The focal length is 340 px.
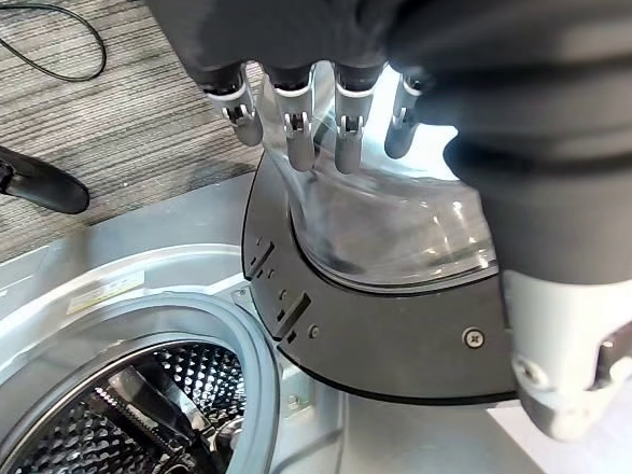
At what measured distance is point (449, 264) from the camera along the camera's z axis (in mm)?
184

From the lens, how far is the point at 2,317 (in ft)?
1.30

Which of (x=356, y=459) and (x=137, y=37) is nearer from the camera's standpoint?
(x=356, y=459)

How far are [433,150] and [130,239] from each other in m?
0.41

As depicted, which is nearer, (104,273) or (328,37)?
(328,37)

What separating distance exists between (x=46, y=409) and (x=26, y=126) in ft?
1.32

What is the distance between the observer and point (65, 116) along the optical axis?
527 mm

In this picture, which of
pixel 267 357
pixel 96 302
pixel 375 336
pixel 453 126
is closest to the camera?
pixel 453 126

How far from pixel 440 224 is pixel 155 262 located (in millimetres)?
360

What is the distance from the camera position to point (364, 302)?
20.6 centimetres

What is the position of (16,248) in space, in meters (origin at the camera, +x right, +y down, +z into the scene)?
(-0.447, 0.018, 0.526)

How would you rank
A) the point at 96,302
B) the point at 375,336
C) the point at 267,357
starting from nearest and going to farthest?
1. the point at 375,336
2. the point at 267,357
3. the point at 96,302

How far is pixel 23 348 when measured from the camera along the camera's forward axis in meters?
0.37

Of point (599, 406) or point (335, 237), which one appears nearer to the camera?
point (599, 406)

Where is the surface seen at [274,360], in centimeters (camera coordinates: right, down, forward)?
(-3.5, 10.6, 28.6)

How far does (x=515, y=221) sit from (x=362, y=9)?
0.155 ft

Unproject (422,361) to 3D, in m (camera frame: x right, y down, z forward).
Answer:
(0.051, 0.060, 0.157)

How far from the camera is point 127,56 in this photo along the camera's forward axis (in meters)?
0.51

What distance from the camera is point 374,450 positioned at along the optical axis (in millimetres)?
206

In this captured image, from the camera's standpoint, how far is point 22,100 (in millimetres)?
503

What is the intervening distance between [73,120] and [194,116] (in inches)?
6.70

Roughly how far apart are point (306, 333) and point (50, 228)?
515 millimetres

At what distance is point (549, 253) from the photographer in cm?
6.1
